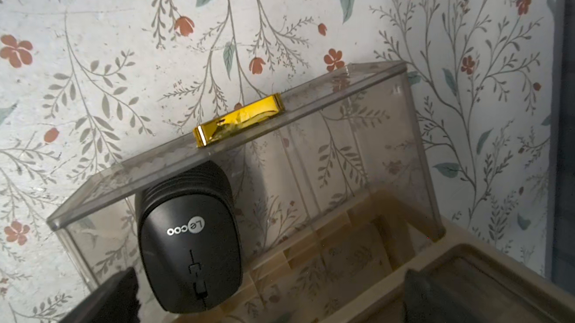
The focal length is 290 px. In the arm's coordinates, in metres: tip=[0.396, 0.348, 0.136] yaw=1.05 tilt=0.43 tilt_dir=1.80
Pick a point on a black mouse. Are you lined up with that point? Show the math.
Black mouse: at (188, 238)
Going straight down, the gripper lands at: (221, 167)
Gap right in the image ≈ -0.025 m
Gap up in the image ≈ -0.022 m
Image right, in the arm's axes = (cos(yaw), sin(yaw)) = (cos(1.05), sin(1.05)) = (0.498, 0.867)
Image up, in the arm's axes = (-sin(yaw), cos(yaw)) = (-0.867, 0.498)
Move = gap right * image right + gap up * image up = -0.025 * (0.498, 0.867) + (-0.022) * (-0.867, 0.498) = (0.007, -0.033) m
Goal = tip + move = (0.396, 0.348) + (0.007, -0.033) = (0.403, 0.315) m
Distance to move = sqrt(0.007^2 + (-0.033)^2) = 0.034 m
Lined up (within 0.02 m)? 0.034 >= 0.02, so no
